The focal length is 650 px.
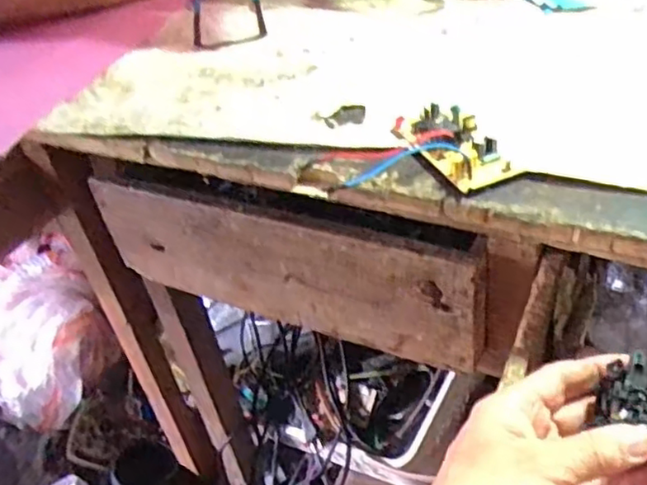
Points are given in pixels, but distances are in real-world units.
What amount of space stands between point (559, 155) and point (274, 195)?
0.966 feet

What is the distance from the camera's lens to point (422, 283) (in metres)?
0.517

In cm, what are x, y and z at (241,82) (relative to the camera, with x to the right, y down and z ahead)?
(-7.6, -14.9, 60.6)

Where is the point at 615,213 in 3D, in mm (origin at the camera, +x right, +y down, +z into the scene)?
(180, -18, 392)

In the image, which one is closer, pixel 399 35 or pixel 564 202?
pixel 564 202

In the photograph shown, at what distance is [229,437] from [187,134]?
1.913 ft

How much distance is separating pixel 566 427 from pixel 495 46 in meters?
0.374

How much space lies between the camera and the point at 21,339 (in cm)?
122.1

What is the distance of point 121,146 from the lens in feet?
1.807

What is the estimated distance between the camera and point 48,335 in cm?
124.0

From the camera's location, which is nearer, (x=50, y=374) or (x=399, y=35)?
(x=399, y=35)

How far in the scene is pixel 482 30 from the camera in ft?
2.043

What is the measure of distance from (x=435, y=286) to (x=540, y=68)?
21.5 centimetres

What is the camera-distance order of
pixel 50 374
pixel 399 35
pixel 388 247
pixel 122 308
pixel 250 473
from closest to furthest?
pixel 388 247 < pixel 399 35 < pixel 122 308 < pixel 250 473 < pixel 50 374

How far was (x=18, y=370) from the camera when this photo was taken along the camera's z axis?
3.995ft

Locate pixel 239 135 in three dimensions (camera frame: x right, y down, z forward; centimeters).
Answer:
(-6.7, -8.5, 52.2)

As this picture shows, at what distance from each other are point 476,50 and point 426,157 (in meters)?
0.193

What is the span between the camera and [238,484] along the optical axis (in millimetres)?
1037

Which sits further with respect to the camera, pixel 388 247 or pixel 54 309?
pixel 54 309

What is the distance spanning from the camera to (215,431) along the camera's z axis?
963mm

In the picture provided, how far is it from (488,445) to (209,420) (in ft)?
2.266

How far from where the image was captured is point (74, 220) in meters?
0.823

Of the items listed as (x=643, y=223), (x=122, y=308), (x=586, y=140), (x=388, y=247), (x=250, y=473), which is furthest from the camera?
(x=250, y=473)
